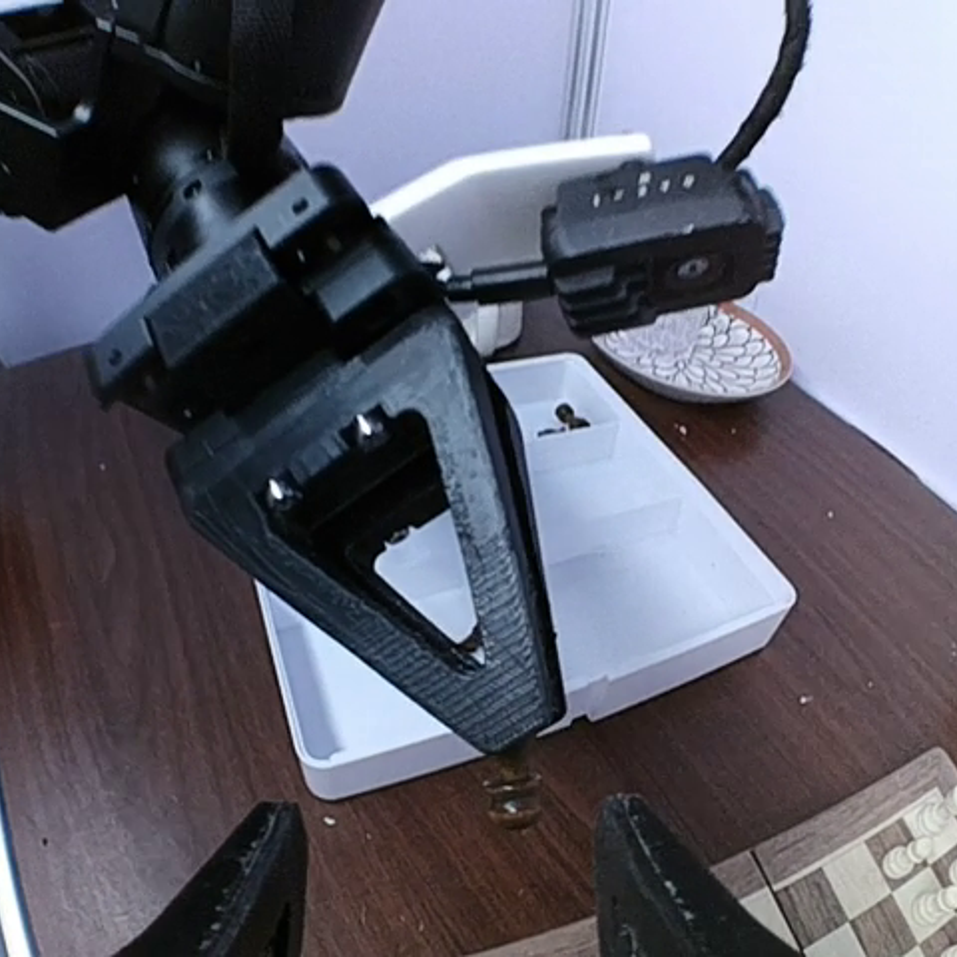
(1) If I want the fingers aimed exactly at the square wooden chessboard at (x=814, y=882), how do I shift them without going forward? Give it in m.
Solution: right by 0.166 meters, down by 0.174 meters
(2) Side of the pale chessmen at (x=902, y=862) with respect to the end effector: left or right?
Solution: right
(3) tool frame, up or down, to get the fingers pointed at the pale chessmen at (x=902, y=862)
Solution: down
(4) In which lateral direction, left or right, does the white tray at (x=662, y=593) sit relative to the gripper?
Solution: right
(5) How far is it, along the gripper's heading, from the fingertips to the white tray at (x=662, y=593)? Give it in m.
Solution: approx. 0.266 meters
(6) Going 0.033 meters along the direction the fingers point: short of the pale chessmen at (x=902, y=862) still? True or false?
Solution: true
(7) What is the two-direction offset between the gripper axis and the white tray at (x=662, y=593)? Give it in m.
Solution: right by 0.132 meters, down by 0.136 meters
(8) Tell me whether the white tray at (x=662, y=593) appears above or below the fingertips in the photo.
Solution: above
